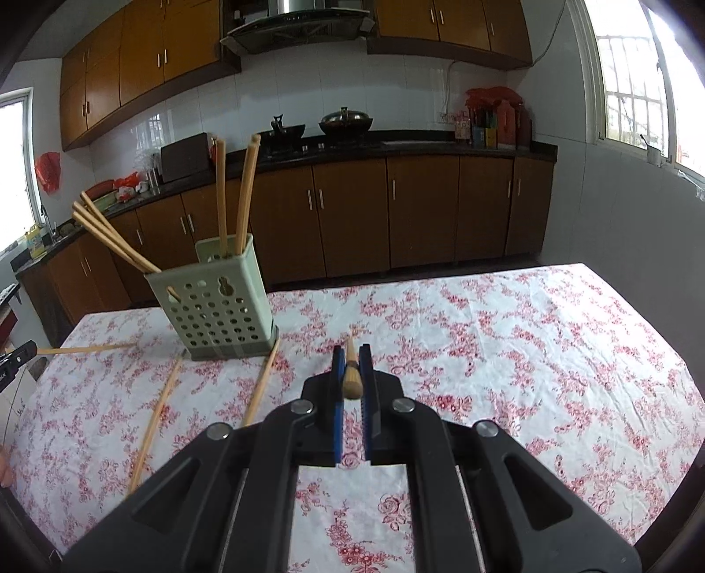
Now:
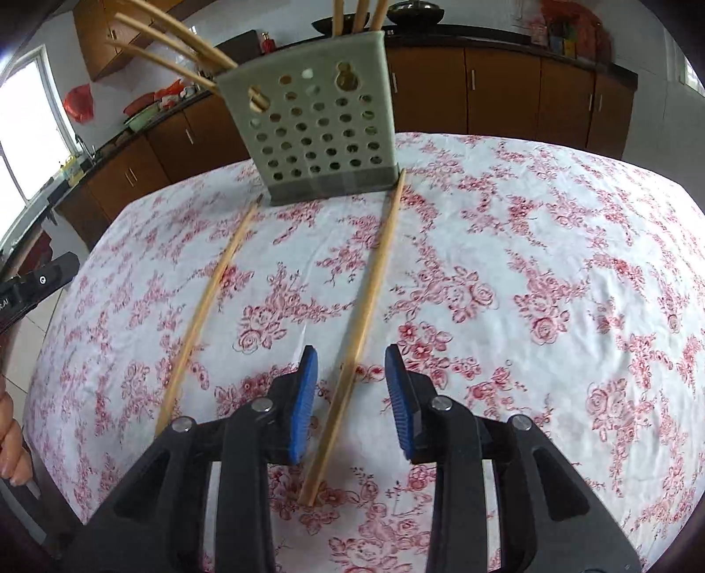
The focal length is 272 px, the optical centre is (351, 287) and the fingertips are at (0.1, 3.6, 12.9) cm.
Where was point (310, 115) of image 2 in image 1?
[207, 309]
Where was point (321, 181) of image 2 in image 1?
[221, 349]
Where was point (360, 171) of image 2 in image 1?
[245, 344]
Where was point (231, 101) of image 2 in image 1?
[157, 292]
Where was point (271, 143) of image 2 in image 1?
[185, 323]
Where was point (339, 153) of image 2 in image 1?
[229, 333]
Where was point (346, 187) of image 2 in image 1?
[237, 353]
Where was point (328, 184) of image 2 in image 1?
[226, 351]
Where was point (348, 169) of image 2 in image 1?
[237, 343]
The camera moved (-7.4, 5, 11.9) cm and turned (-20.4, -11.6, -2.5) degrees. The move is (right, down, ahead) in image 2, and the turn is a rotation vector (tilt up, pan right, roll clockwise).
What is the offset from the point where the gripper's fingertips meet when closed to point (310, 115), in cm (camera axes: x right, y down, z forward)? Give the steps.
In image 1: (207, 309)
Lens distortion: too large to triangulate
Estimated depth: about 18.3 cm
Right of the camera: about -3.2 cm
Down from the camera: about -13.7 cm
Offset = (right, down, depth) - fingertips = (-3.2, -13.7, 18.3) - (0.1, 3.6, 12.9) = (-3.3, -17.3, 5.4) cm
If I closed now, would that point be between the fingertips? no
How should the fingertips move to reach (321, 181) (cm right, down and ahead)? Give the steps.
In image 1: (221, 349)
Lens distortion: too large to triangulate
Estimated depth: about 23.6 cm
Right of the camera: about -2.7 cm
Down from the camera: about -9.8 cm
Offset = (right, down, depth) - fingertips = (-2.7, -9.8, 23.6) - (0.1, 3.6, 12.9) = (-2.8, -13.4, 10.7) cm
If I closed now, would that point be between the fingertips? no
